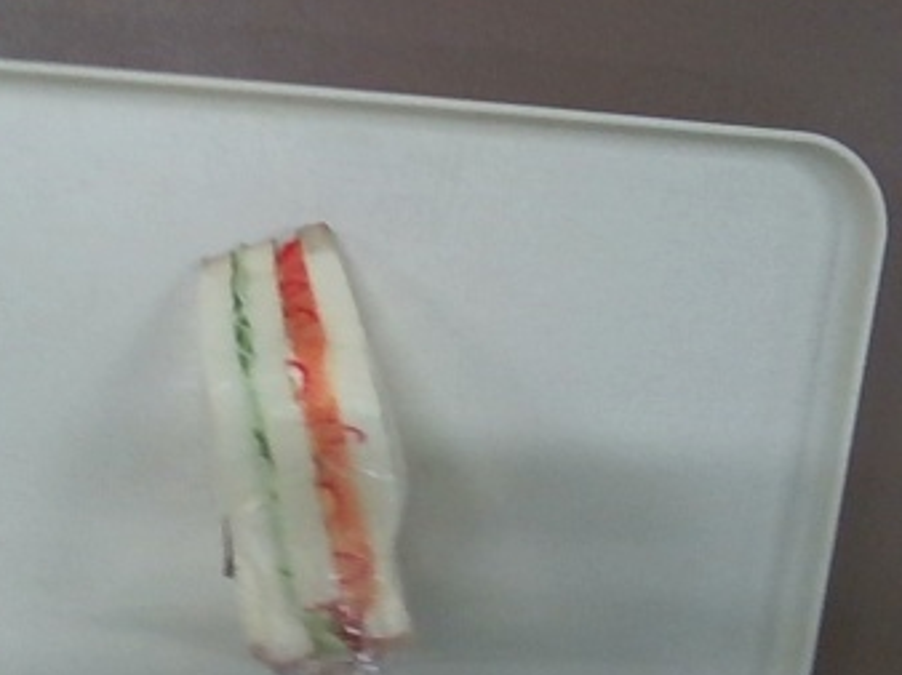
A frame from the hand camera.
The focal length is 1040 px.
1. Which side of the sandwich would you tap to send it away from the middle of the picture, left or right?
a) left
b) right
b) right
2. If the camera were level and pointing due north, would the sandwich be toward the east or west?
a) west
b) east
a) west
